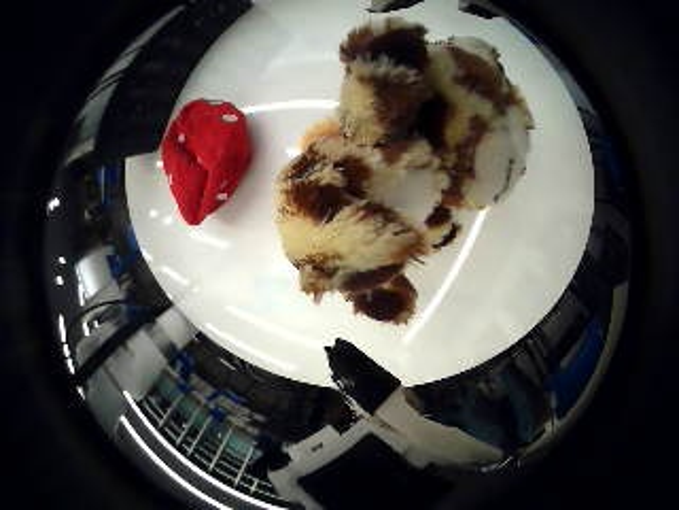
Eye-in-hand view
From the look of it, the spot at pixel (315, 362) is 20 cm from the camera.
From the look of it, the spot at pixel (272, 256) is 15 cm from the camera.
From the look of it, the spot at pixel (251, 239) is 14 cm from the camera.
